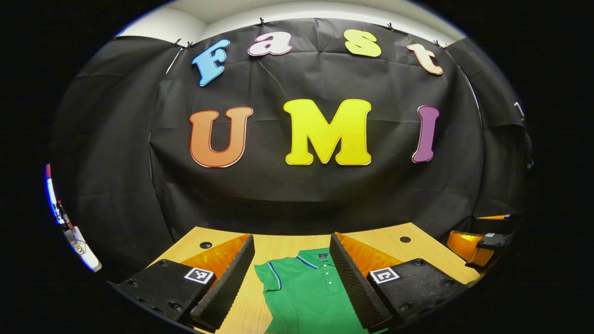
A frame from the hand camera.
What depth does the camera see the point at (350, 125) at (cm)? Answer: Approximately 48.7 cm.
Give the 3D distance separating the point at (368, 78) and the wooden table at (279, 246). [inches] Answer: Approximately 31.7 in.
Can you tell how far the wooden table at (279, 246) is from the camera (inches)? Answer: Approximately 18.0 in.
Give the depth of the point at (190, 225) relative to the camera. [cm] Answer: Approximately 56.7 cm.
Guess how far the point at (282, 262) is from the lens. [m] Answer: Approximately 0.368 m.
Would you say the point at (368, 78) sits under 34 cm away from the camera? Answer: No.
